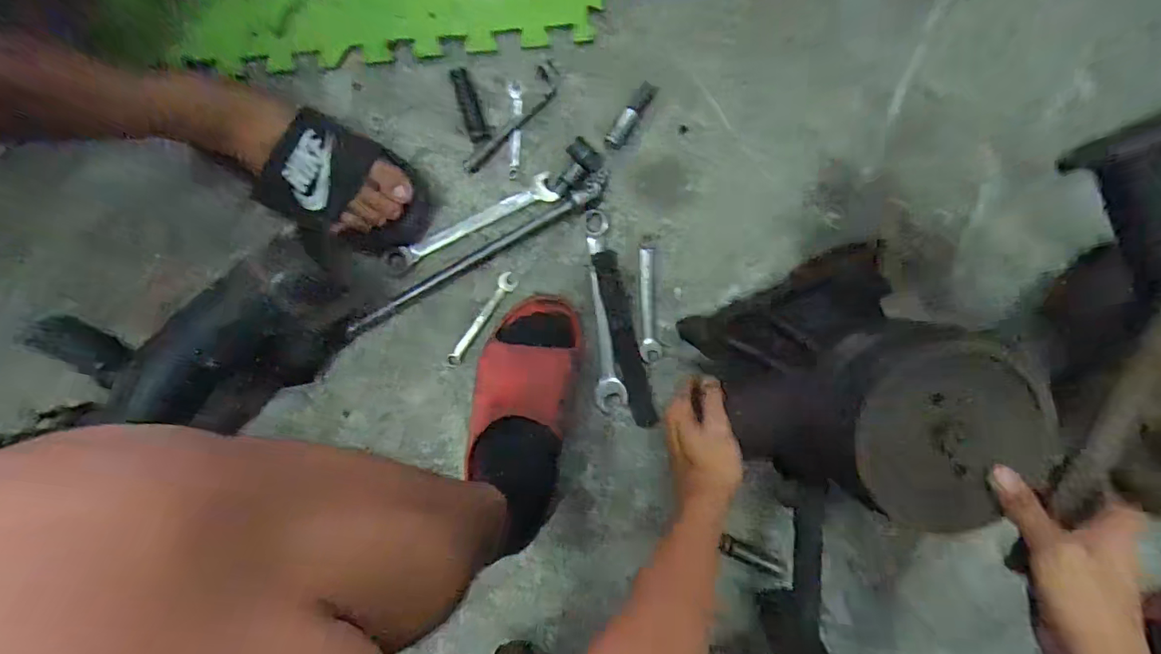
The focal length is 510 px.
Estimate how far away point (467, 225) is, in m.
0.577
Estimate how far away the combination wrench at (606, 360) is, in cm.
58.5
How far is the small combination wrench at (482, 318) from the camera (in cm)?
59.2
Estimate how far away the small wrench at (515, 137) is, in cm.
58.1
